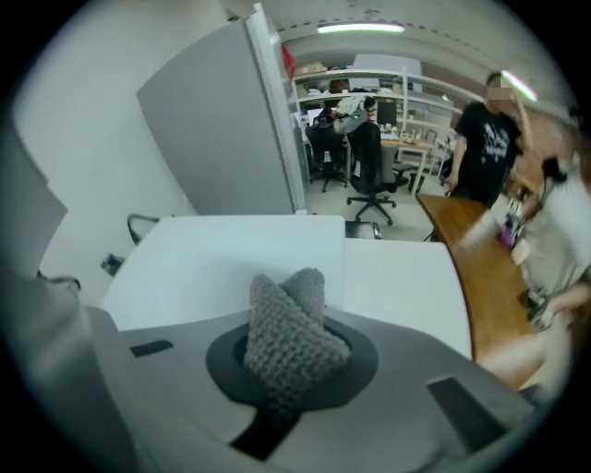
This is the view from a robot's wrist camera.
From the viewpoint of this shot, is the surface at 211,212 under 40 inches away?
Yes.
Give me the range from the camera to the surface at 348,158.
Estimated at 83.0 inches.
How much distance separates the camera from the surface at 186,127?
13.8 inches from the camera.
distance camera the surface at 208,152
About 17.0 inches from the camera.
Distance of the surface at 348,158 relative to the surface at 211,212?
approx 90.0 inches
